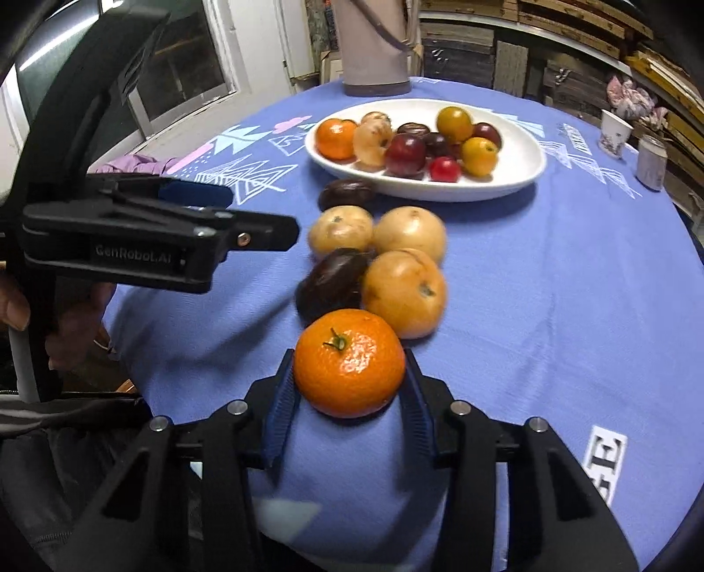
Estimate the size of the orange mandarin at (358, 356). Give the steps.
True size ~ 4.3 cm
Opposite edges: (303, 396), (394, 332)
Size in pixels = sqrt((394 - 303)**2 + (396 - 332)**2) = 111 px
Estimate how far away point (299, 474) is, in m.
0.10
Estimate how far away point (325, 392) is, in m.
0.09
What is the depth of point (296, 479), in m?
0.10
